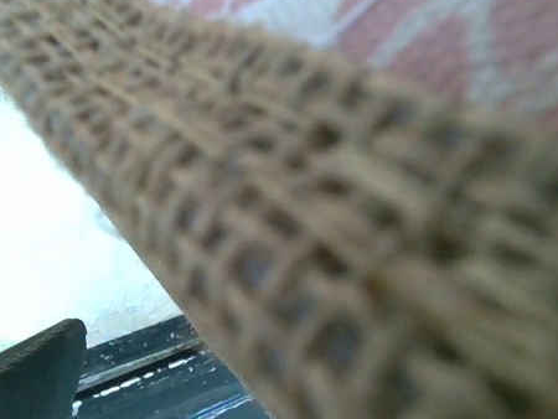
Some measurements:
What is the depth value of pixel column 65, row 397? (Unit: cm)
approximately 13.1 cm
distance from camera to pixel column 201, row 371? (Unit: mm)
approximately 361 mm
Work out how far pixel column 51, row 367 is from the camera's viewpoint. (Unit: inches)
approximately 4.9 in
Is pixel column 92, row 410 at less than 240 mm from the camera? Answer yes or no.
no
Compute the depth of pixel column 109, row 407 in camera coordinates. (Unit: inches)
approximately 12.8 in
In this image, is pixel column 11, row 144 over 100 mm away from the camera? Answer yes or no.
yes
